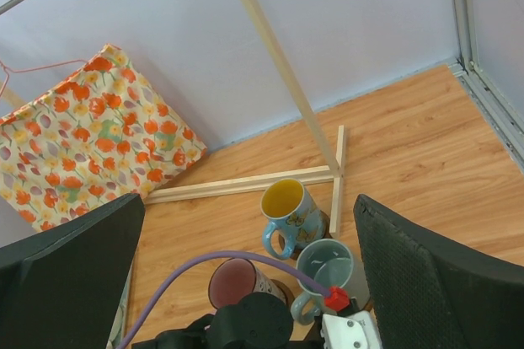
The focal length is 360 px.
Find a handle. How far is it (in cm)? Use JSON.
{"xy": [273, 228], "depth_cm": 61.4}
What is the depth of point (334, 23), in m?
0.792
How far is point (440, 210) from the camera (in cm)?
61.4
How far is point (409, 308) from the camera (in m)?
0.093
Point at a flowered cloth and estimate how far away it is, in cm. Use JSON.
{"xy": [94, 143], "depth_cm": 83.7}
